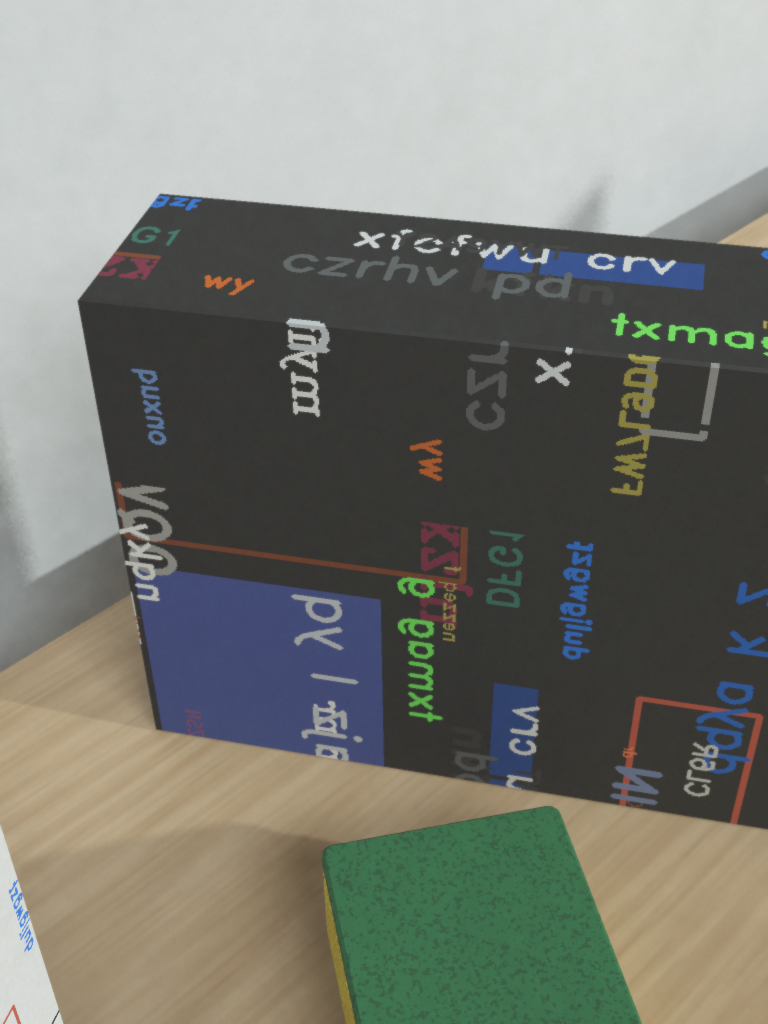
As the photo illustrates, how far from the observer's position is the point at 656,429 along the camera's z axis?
0.32 m

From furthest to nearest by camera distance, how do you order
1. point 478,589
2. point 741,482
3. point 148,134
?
point 148,134
point 478,589
point 741,482

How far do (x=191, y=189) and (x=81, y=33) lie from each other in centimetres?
7.7

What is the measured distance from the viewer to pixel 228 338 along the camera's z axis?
1.086ft

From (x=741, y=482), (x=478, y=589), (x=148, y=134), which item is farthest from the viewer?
(x=148, y=134)

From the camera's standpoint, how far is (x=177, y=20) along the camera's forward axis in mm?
460

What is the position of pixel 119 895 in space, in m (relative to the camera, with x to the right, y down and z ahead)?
(-0.077, 0.112, 0.389)

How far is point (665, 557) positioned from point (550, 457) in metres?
0.04

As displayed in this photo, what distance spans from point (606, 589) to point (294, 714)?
0.376 ft

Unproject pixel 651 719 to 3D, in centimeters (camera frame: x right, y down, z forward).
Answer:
(7.7, 6.0, 38.4)

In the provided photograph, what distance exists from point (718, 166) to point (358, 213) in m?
0.47

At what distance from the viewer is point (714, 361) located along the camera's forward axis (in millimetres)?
307

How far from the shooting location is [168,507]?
372 millimetres

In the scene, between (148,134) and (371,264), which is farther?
(148,134)

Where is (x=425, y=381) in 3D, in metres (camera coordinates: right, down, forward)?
(0.010, -0.032, 0.326)

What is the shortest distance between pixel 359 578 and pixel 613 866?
0.12m

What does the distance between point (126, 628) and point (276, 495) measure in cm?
13.8

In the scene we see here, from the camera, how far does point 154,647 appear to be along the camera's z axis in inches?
16.18

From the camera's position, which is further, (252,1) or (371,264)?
(252,1)

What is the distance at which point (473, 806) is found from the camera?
41.2 cm

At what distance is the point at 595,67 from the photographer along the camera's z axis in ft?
2.12

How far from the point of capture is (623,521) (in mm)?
340

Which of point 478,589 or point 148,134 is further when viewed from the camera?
point 148,134
